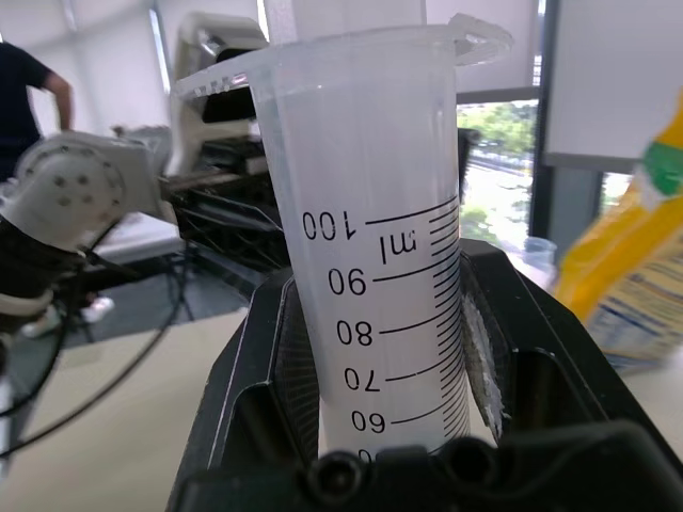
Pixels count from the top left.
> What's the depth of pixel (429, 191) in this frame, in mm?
Approx. 69 millimeters
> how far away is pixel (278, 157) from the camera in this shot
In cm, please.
Approx. 7.1 centimeters
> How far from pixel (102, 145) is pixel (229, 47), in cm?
Approx. 11.2 centimeters
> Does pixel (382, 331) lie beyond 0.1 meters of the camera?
No
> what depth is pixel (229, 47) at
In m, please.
Approx. 0.183 meters
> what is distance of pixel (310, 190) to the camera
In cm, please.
Approx. 6.9 centimeters
